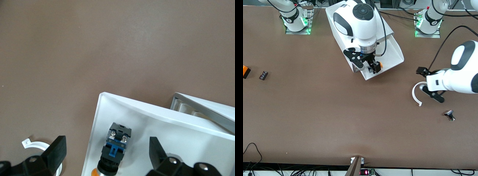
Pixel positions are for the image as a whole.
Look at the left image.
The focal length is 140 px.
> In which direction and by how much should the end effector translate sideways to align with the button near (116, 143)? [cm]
0.9 cm right
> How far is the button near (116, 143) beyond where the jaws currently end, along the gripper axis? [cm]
roughly 1.6 cm
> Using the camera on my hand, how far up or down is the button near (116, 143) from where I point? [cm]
1.3 cm down
